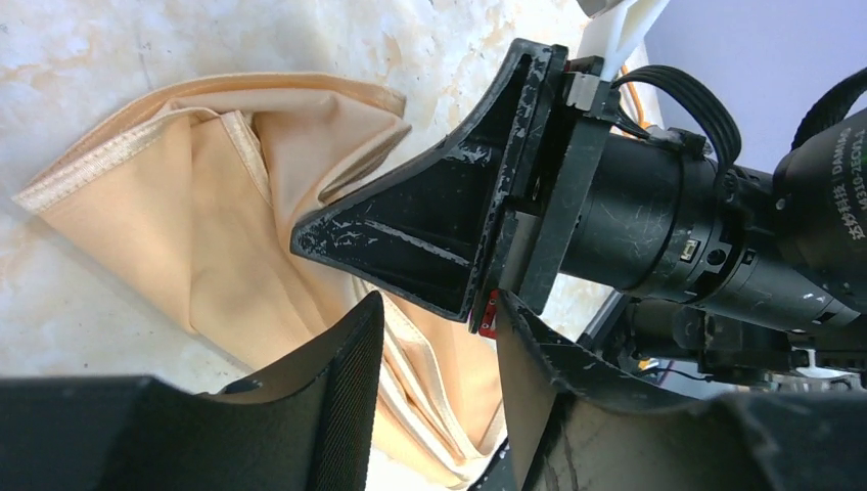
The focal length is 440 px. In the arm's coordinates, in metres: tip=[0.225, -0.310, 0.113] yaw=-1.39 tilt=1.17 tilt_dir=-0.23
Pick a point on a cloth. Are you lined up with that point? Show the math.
Cloth: pixel (179, 193)
Spot straight below the gripper: (304, 303)
Gap right in the picture ~ -0.060 m
Gap up in the picture ~ 0.044 m
Picture right, in the arm's axes = (cos(yaw), sin(yaw)) = (cos(-1.39), sin(-1.39)) = (0.180, -0.984)
Picture up, in the arm's axes = (-sin(yaw), cos(yaw)) = (0.984, 0.180)
Move = gap right * picture right + gap up * picture up = -0.060 * (0.180, -0.984) + 0.044 * (0.984, 0.180) = (0.032, 0.067) m
Goal = tip + move = (0.225, -0.310) + (0.032, 0.067) = (0.257, -0.243) m
Distance to move = sqrt(0.032**2 + 0.067**2) = 0.074 m
Lined up (within 0.02 m)? 0.074 >= 0.02, so no
